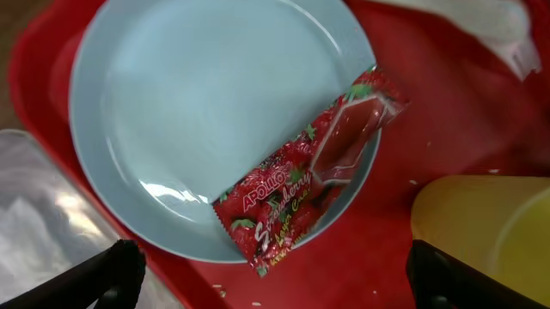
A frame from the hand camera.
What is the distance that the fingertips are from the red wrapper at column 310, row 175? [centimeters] approx 8.0 centimeters
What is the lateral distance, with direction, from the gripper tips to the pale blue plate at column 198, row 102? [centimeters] 5.2 centimeters left, more or less.
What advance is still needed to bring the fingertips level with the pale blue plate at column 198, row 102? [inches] Roughly 4.6 inches ahead of the tips.
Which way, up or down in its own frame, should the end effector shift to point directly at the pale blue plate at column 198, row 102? It's up in the gripper's frame.
